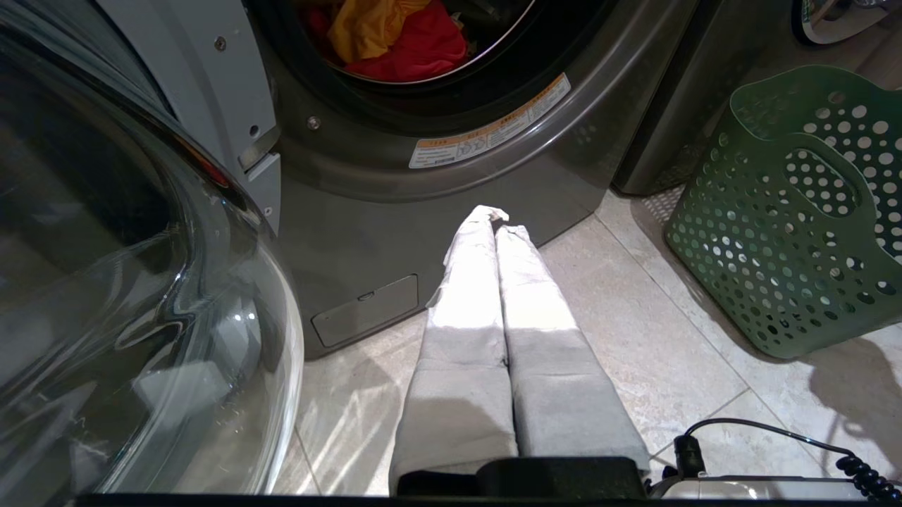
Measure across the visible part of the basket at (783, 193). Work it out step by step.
Actual size ≈ 44.7 cm
Edges: (783, 73), (783, 358)
Size in pixels = 358 - 73 = 285 px
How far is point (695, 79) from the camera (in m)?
0.714
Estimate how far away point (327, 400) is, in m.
0.706
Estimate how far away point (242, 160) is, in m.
0.304
